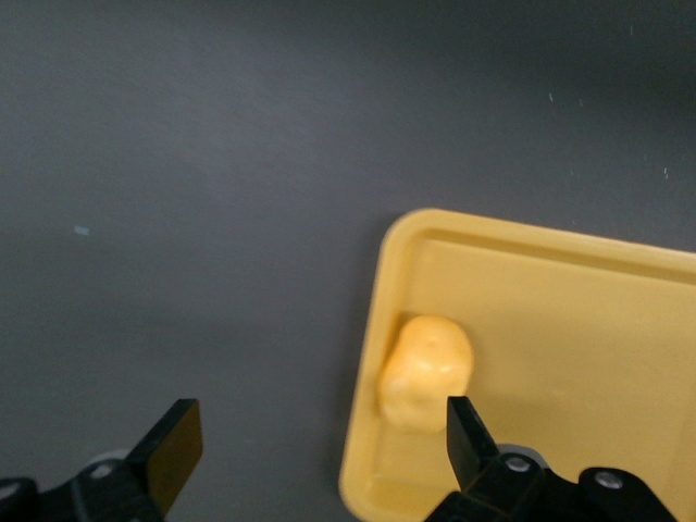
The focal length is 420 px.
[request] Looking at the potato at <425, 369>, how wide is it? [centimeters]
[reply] 6.4 cm
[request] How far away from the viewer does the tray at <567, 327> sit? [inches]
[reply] 13.5 in
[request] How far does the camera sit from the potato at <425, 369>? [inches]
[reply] 12.2 in
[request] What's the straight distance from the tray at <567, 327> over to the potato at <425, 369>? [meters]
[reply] 0.128 m
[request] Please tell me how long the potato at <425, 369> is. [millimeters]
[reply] 94 mm
